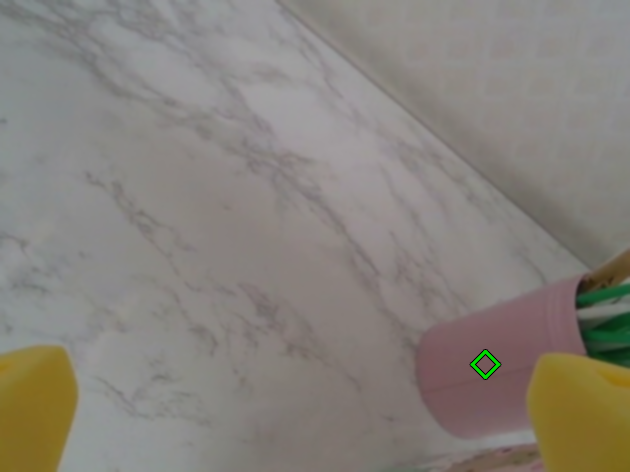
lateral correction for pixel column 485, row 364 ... 5.6 inches right
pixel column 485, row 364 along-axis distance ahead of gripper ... 8.6 inches
